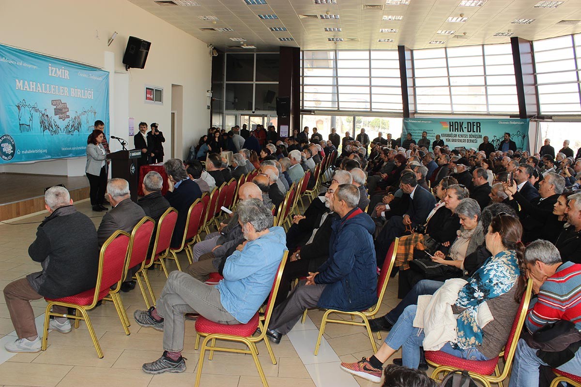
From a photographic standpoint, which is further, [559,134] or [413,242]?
[559,134]

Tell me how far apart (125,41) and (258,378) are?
1059 centimetres

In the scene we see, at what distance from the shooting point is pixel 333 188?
4.50 m

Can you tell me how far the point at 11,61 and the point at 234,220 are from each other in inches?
230

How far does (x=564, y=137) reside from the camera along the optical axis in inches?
627

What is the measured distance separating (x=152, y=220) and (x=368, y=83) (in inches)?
647

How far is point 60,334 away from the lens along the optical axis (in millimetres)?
3408

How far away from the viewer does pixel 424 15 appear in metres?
12.2

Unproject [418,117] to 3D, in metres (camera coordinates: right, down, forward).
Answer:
(5.09, -3.03, 17.92)

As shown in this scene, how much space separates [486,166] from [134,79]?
9071 millimetres

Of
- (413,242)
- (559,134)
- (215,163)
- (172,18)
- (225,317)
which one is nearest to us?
(225,317)

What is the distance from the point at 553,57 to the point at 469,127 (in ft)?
11.2

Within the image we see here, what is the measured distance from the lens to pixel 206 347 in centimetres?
303

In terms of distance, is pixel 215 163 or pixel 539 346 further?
pixel 215 163

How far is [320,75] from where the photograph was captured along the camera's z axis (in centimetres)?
1897

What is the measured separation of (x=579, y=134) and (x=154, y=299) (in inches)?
637

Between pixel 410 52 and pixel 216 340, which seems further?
pixel 410 52

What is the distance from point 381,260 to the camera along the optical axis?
474 cm

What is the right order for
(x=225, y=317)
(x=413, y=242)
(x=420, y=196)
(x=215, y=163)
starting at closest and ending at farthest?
(x=225, y=317) < (x=413, y=242) < (x=420, y=196) < (x=215, y=163)

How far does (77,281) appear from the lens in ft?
9.82

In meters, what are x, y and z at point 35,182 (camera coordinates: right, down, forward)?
(-5.19, -0.22, 9.16)

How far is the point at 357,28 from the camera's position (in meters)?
14.1

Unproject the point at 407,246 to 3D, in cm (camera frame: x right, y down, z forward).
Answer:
(103, 47, 395)
